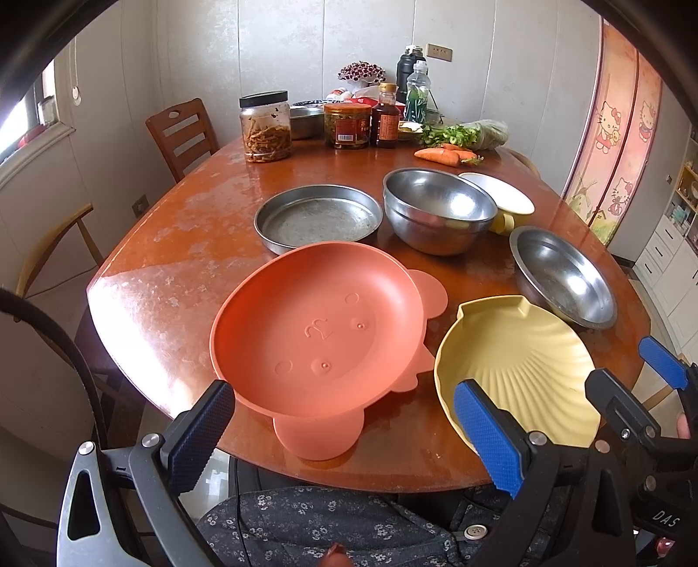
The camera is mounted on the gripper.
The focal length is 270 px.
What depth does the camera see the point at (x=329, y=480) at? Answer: 13.2 centimeters
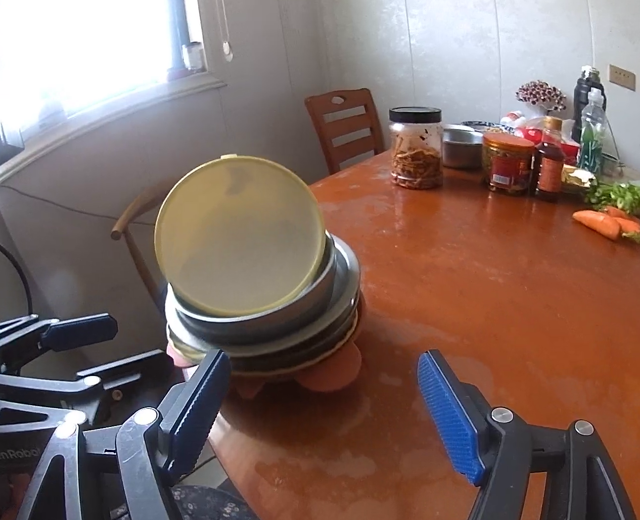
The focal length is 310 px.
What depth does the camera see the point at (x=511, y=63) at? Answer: 82.8 centimeters
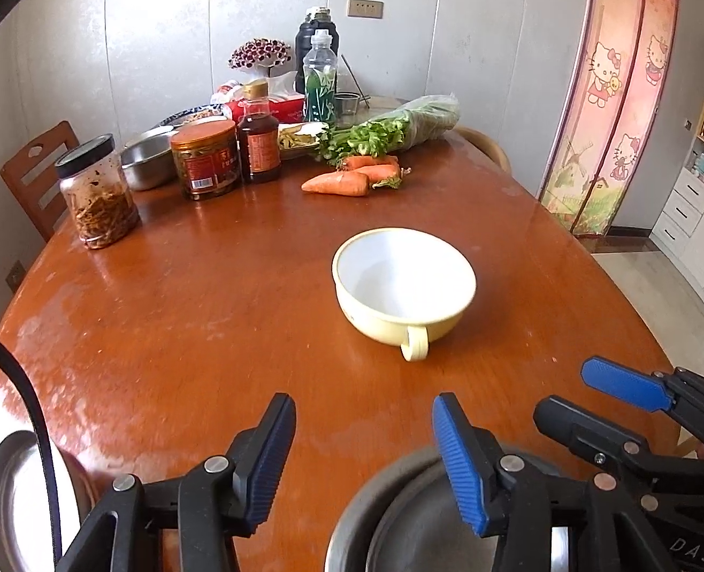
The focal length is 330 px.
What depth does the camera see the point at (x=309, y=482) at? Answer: 17.6 centimeters
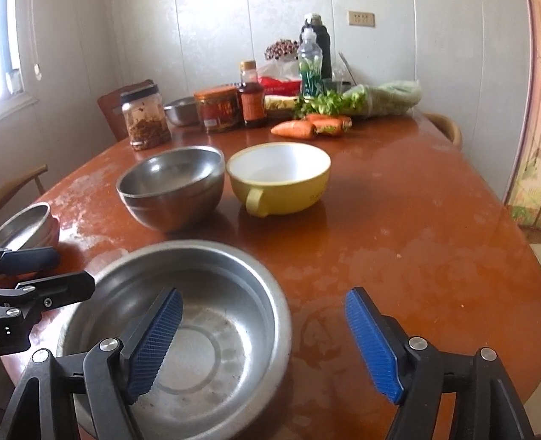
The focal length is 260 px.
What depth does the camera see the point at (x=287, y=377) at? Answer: 13.8 centimeters
